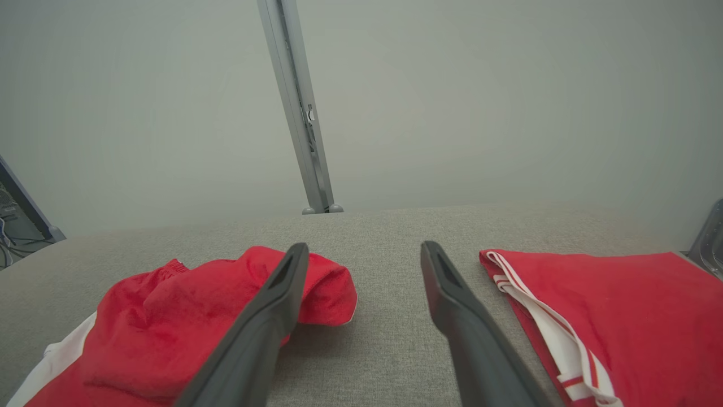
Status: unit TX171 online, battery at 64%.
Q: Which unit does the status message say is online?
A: The unit online is TX171.
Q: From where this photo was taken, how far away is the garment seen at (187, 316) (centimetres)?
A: 22.1 centimeters
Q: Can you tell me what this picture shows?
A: An open gripper faces a grey surface with red and white cloth items lying on the left and right, and a metal post standing behind against a pale backdrop.
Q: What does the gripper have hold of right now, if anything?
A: Nothing, it's open and empty
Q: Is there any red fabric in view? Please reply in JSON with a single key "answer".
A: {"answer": "yes"}
